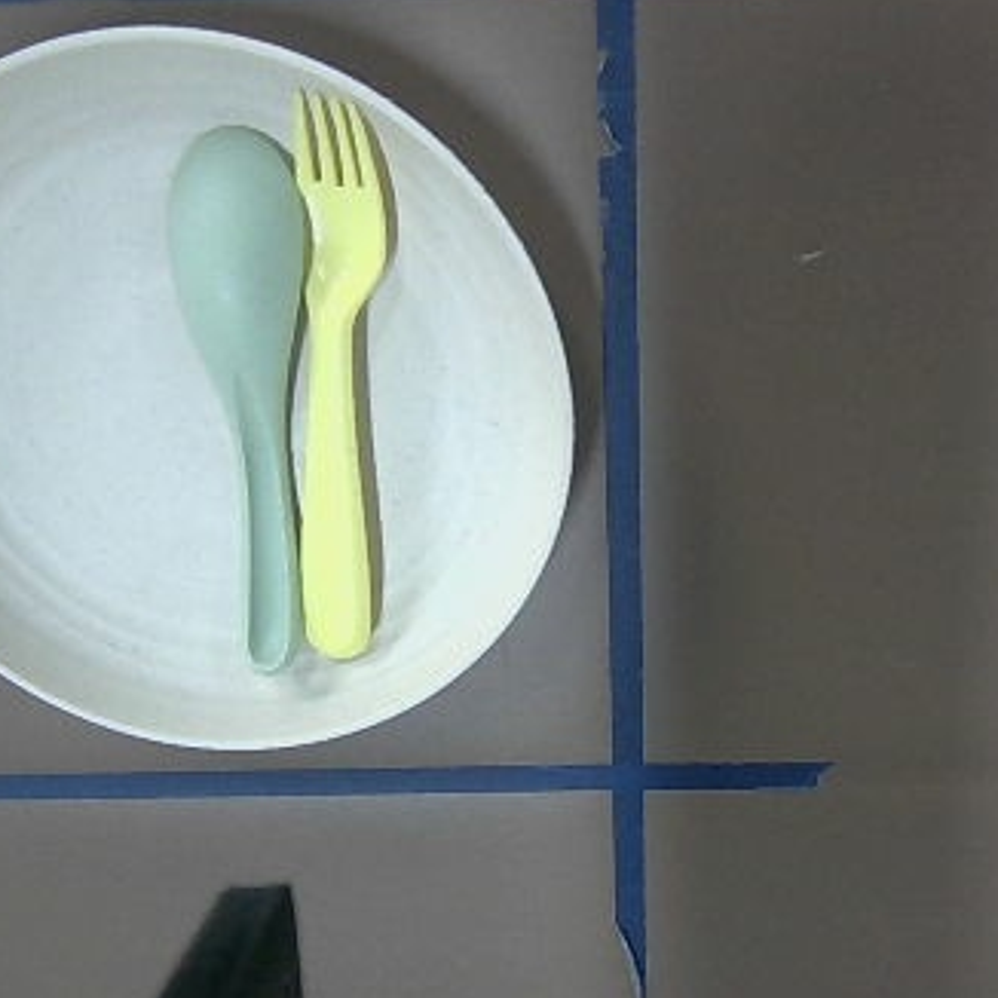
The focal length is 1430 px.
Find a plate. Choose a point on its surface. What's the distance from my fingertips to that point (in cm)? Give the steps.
Where the fingertips would meet: at (725, 912), depth ≈ 15.9 cm
Plate: at (19, 414), depth ≈ 39.9 cm
Forward = object depth - fingertip depth = 39.9 - 15.9 = 24.0 cm
Right of the fingertips ≈ -17.9 cm
Down from the fingertips ≈ -8.0 cm
Total distance = sqrt(forward^2 + right^2 + down^2) = sqrt(24.0^2 + (-17.9)^2 + (-8.0)^2) = 31.0 cm
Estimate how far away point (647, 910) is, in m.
0.47
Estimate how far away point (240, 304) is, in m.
0.37
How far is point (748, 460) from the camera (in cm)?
41.0
